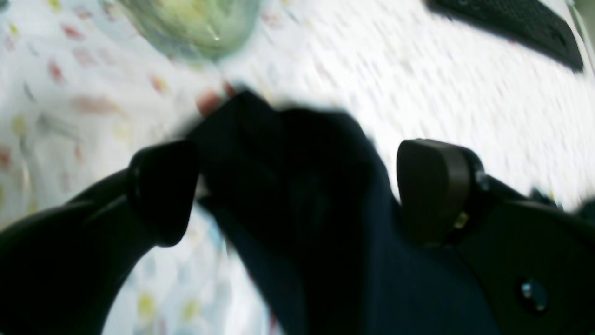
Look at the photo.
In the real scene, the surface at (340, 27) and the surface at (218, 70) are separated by 5.5 inches, point to point.
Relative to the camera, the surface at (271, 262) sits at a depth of 6.4 inches.
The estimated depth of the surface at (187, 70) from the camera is 7.7 inches.
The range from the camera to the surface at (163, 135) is 7.0 inches.
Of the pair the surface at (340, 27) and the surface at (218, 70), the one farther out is the surface at (340, 27).
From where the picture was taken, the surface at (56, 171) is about 5.9 inches away.
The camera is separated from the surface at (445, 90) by 11.6 inches.
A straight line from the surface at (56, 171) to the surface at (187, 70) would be 4.2 inches long.
